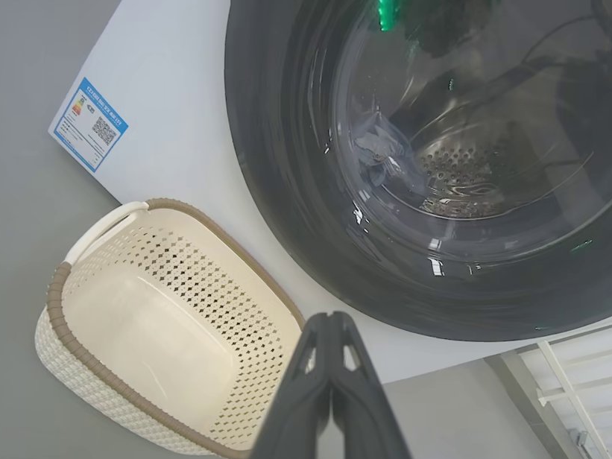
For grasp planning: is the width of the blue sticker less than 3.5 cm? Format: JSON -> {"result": false}
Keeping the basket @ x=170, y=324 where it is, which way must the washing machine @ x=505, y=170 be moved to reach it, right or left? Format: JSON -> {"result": "left"}
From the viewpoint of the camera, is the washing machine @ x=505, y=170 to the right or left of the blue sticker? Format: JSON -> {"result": "right"}
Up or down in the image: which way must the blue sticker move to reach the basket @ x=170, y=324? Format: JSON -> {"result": "down"}
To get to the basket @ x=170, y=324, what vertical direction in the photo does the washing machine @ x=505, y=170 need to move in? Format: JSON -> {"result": "down"}
